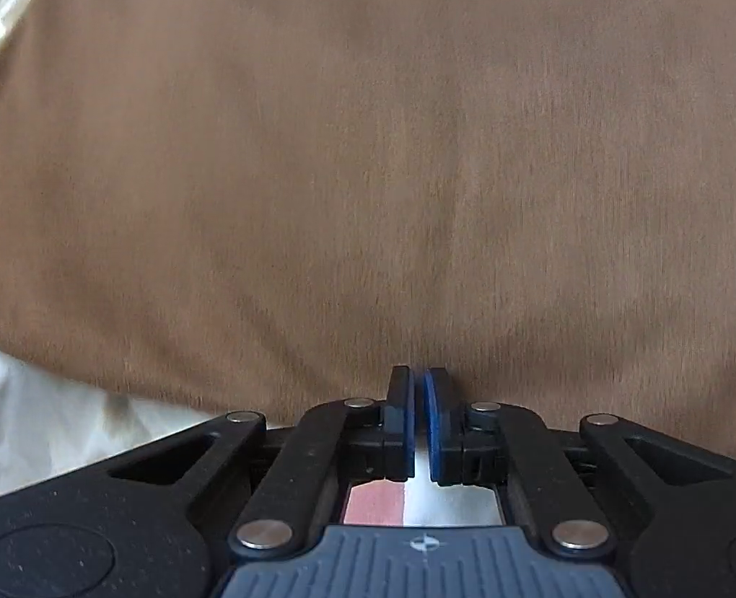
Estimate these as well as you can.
Distance from camera to the point at column 259, row 344 minus distance to the point at column 350, row 445: what is it? Answer in a sentence.
Answer: With the point at column 350, row 445 set to zero depth, the point at column 259, row 344 sits at 8.4 cm.
Which lies at the greater depth: the point at column 5, row 104 or the point at column 693, row 32? Answer in a sentence.
Answer: Ranking the point at column 5, row 104 and the point at column 693, row 32 by depth, the farther comes out as the point at column 5, row 104.
Please report the distance between the lens and the point at column 498, row 200. Answer in a sentence.
Answer: The depth at the point at column 498, row 200 is 15.5 cm.
